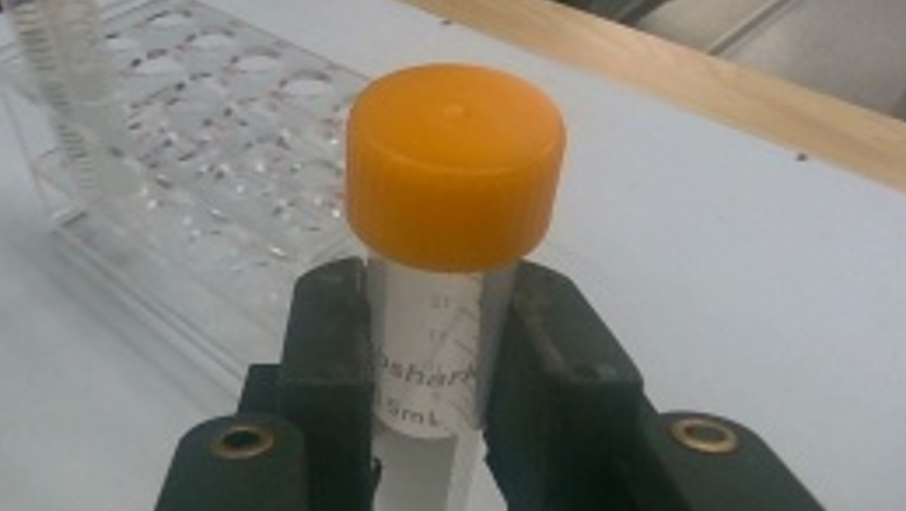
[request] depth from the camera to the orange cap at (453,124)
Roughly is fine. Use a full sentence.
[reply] In this image, the depth of the orange cap at (453,124) is roughly 0.06 meters.
